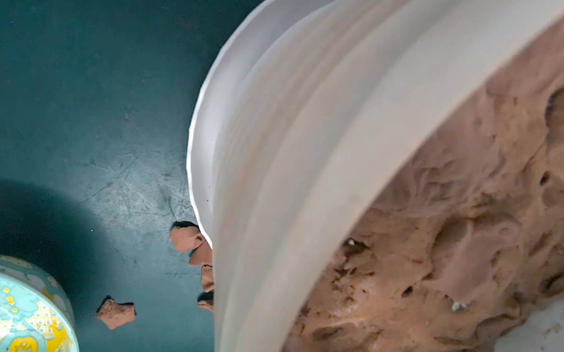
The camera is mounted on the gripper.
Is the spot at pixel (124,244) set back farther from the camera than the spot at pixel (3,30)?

Yes.

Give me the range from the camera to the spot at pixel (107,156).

19.8 centimeters.

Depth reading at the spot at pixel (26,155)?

18.6 centimeters.

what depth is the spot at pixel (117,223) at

21.5 centimeters.

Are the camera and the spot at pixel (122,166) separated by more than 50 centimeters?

No.

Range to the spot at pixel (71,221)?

20.6 centimeters.

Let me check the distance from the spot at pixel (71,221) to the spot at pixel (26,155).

5.0 centimeters.

